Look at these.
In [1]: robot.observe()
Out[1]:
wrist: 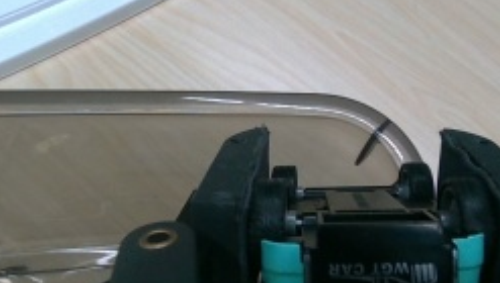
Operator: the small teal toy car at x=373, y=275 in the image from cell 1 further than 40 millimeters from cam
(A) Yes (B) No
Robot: (A) Yes
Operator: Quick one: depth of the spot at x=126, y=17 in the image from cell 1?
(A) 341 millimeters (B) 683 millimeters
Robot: (A) 341 millimeters
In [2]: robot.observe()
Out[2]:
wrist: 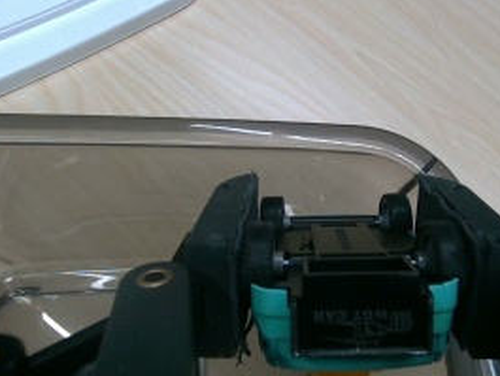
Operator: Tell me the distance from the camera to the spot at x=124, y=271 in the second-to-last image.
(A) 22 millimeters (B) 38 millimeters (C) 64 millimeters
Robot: (C) 64 millimeters
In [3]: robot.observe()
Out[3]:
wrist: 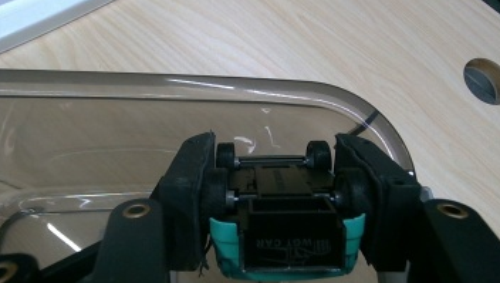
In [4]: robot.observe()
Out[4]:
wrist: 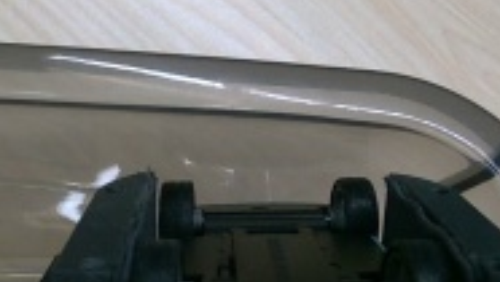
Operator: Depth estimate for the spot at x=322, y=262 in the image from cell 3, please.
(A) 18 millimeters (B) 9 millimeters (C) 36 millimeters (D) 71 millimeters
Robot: (D) 71 millimeters
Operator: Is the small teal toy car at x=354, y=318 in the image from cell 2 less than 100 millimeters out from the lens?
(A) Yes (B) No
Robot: (A) Yes
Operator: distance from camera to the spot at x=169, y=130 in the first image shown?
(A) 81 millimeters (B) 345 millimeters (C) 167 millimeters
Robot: (C) 167 millimeters
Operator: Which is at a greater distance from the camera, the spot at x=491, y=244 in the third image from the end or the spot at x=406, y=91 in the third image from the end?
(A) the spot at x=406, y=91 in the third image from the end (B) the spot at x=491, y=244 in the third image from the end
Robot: (A) the spot at x=406, y=91 in the third image from the end
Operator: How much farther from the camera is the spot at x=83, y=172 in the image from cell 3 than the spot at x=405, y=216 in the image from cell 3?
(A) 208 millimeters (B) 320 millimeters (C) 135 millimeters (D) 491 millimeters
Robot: (C) 135 millimeters
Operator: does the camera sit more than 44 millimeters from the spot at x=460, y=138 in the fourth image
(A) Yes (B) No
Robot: (A) Yes
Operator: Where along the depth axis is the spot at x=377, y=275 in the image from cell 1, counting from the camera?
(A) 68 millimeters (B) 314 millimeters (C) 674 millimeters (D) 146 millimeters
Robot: (A) 68 millimeters
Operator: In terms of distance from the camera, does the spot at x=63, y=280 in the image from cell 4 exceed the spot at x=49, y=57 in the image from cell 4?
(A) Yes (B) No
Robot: (B) No
